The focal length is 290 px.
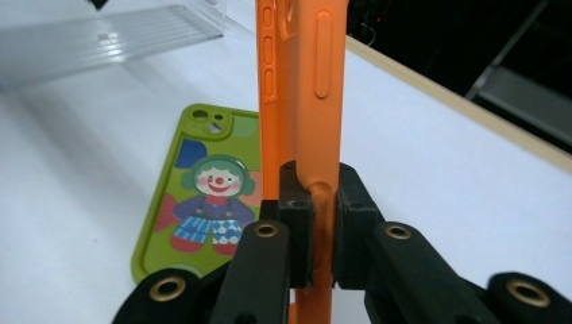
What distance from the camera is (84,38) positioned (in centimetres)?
29.8

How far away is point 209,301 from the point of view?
0.06m

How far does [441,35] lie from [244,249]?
1.44 metres

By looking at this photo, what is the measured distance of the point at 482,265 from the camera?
0.690ft

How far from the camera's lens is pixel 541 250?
0.758 feet

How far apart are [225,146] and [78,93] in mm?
137

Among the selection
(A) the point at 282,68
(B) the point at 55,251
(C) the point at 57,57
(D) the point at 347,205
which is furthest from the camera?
(C) the point at 57,57

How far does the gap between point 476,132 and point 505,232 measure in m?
0.14

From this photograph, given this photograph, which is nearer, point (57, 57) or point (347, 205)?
point (347, 205)

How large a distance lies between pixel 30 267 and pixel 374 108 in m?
0.31

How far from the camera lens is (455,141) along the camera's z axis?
1.026 feet

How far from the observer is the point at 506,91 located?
52.81 inches

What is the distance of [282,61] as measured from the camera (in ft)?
0.35

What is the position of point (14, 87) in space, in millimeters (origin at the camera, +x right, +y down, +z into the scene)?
(-218, -60, 234)

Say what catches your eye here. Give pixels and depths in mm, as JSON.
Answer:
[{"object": "orange case", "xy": [301, 101], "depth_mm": 73}]

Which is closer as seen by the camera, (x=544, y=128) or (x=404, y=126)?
(x=404, y=126)

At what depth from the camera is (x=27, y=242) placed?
15.9 cm

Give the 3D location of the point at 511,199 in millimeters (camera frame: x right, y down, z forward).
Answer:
(206, 34, 266)
